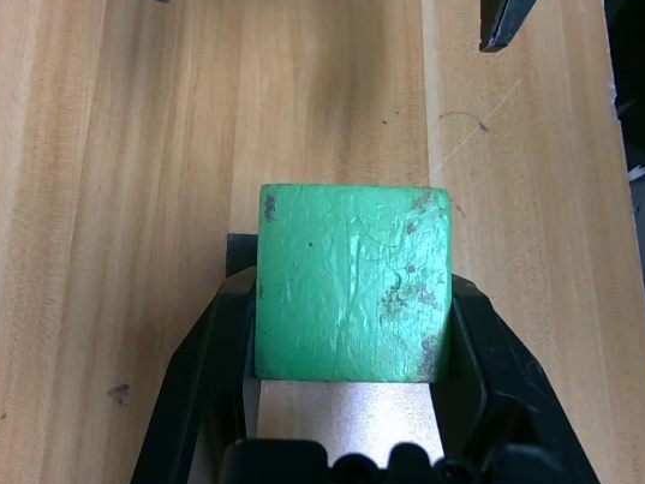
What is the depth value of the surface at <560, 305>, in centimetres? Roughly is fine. Somewhere near 19 centimetres.
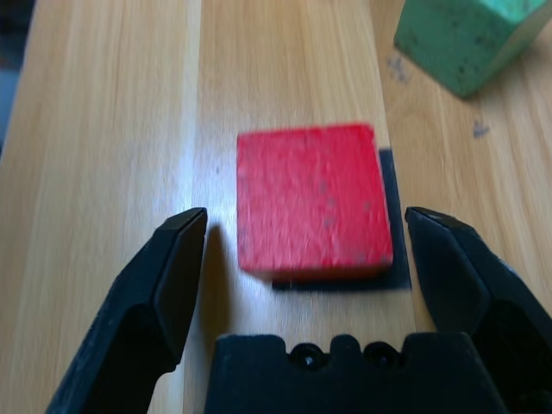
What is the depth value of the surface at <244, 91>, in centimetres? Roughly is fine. Somewhere near 15 centimetres.
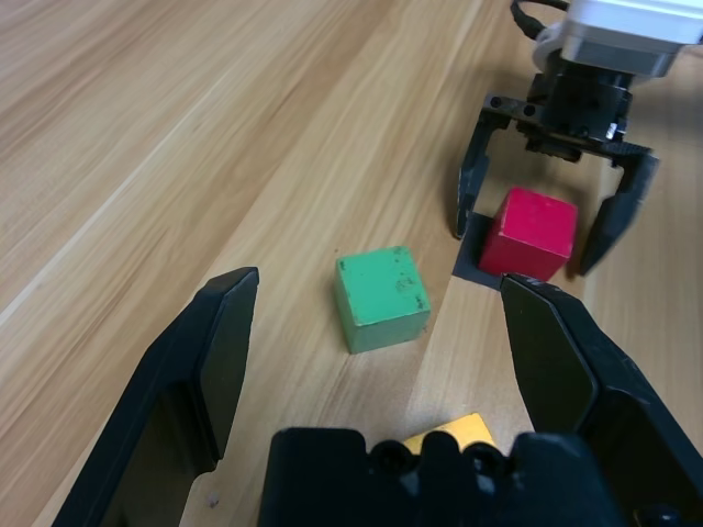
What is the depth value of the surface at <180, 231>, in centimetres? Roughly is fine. Somewhere near 27 centimetres.
